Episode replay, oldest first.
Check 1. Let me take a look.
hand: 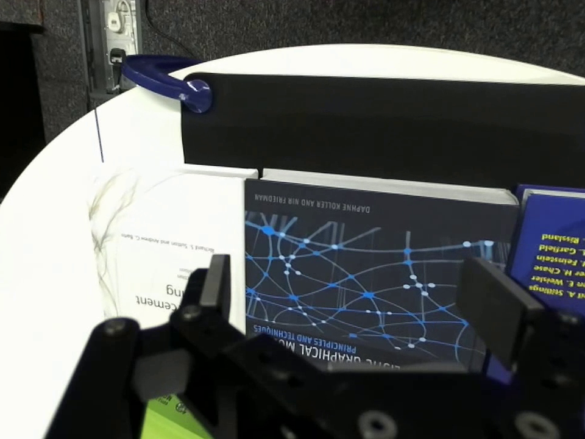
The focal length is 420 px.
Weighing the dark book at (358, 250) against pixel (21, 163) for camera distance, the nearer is the dark book at (358, 250).
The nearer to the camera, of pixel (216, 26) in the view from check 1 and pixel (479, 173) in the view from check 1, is pixel (479, 173) in the view from check 1.
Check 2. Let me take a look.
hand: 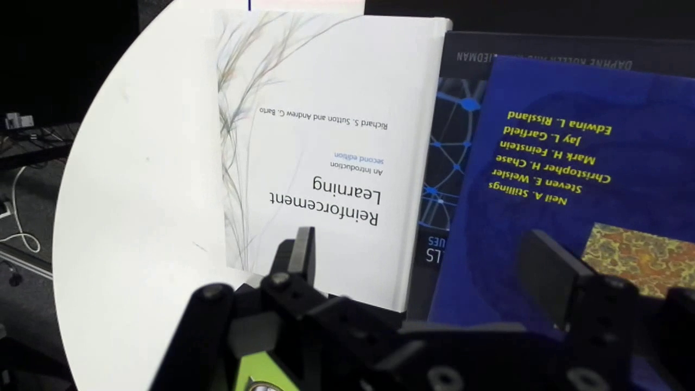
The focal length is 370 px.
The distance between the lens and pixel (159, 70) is 38.1 centimeters.
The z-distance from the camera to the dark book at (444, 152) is 26.4 centimeters.
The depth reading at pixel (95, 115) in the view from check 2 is 43.2 centimeters.
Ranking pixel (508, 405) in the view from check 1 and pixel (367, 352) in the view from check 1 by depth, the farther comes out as pixel (367, 352) in the view from check 1.
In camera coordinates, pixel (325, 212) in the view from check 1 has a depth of 35.2 centimeters.
